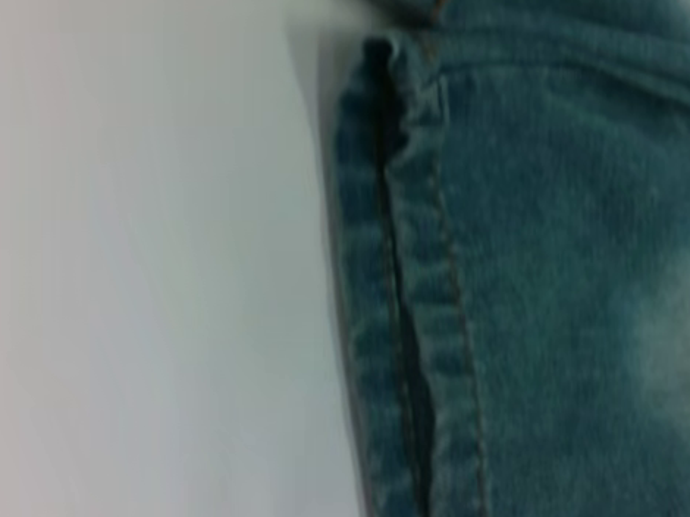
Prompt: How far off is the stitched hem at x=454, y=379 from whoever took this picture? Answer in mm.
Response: 211

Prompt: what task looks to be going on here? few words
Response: Probably handling or folding a garment

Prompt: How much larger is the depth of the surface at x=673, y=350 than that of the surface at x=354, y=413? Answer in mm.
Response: 64

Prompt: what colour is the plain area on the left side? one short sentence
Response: It's a pale grey-white.

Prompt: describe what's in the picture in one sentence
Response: A slightly blurry close-up of a blue denim garment with stitched, puckered edges, lying against a plain pale surface on the left.

